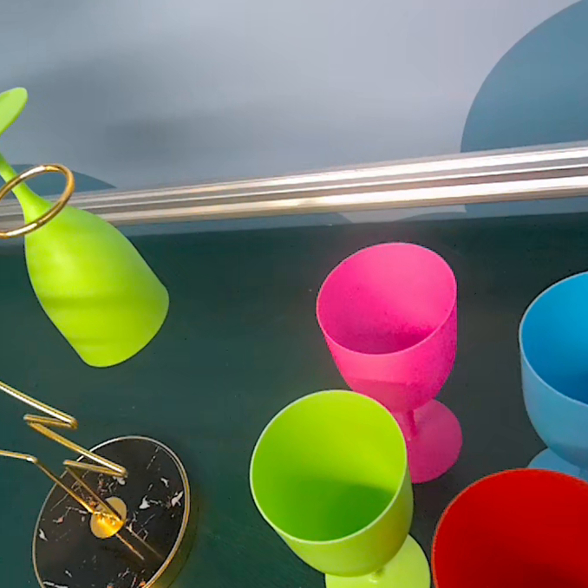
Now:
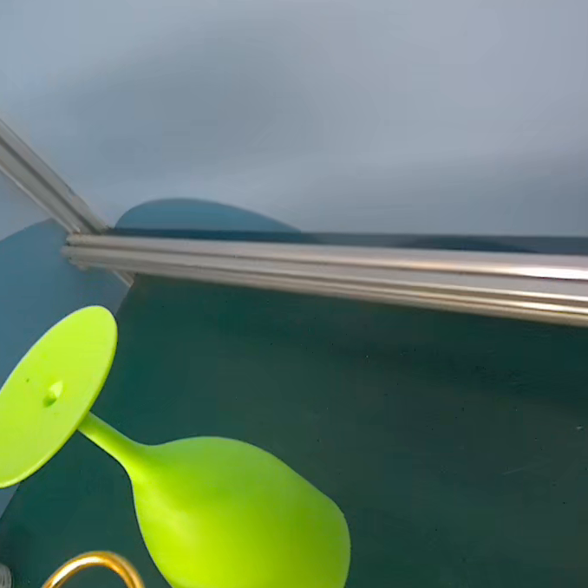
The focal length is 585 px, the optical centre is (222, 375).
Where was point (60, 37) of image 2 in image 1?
out of view
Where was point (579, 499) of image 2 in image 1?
[308, 323]
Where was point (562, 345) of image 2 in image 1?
[294, 244]
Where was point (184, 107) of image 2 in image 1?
[22, 72]
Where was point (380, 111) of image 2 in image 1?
[170, 74]
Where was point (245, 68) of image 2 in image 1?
[75, 38]
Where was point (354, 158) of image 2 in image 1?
[153, 114]
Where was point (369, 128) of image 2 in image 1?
[163, 88]
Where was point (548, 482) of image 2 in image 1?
[290, 318]
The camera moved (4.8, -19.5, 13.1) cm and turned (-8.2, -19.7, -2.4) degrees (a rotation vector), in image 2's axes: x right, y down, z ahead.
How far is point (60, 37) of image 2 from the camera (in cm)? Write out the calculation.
In image 1: out of view, so can't triangulate
Depth by eye ≈ 50.2 cm
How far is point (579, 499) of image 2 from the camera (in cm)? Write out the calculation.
In image 1: (308, 323)
Lens distortion: small, but non-square pixels can throw off triangulation
Depth by eye ≈ 37.8 cm
